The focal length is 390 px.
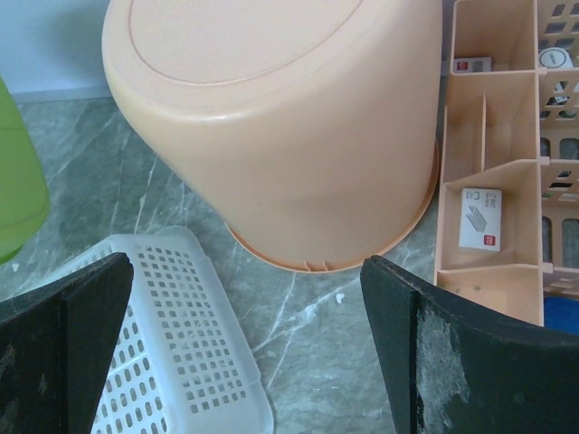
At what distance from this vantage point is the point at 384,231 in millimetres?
345

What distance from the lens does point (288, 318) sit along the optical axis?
1.290 feet

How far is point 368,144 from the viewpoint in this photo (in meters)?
0.222

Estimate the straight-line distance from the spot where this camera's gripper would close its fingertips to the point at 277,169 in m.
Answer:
0.081

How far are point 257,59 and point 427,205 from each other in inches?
9.64

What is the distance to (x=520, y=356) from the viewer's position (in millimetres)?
65

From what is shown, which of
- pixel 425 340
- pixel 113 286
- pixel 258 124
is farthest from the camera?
pixel 258 124

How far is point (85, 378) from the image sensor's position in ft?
0.341

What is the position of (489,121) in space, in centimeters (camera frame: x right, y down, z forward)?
(18.9, -9.1, 38.5)

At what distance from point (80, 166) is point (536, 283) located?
0.545 meters

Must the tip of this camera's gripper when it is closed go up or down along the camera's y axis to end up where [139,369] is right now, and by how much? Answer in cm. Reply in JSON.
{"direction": "down", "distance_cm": 10.5}

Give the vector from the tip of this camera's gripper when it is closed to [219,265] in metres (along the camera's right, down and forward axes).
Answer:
(-0.062, 0.036, 0.283)

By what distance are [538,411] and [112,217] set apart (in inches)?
19.95

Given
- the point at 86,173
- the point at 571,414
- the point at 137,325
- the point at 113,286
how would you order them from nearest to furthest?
the point at 571,414 < the point at 113,286 < the point at 137,325 < the point at 86,173

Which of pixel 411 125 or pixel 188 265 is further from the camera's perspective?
pixel 188 265

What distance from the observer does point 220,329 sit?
39.0 centimetres

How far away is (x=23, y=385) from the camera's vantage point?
0.075 meters

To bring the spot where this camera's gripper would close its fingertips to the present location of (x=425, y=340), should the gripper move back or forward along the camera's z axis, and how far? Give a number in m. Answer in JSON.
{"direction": "back", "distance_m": 0.050}

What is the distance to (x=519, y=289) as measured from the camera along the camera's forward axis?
0.312m

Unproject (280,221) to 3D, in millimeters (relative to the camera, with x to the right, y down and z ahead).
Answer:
(-8, 4, 285)

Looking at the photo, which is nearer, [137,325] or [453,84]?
[137,325]

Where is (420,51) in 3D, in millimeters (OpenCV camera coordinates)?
(66, -84, 204)

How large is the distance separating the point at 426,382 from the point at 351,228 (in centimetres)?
21.6

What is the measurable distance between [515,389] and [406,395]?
49mm

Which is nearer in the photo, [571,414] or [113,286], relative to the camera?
[571,414]

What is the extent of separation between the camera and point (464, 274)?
12.75 inches

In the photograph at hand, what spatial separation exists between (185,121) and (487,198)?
265 millimetres
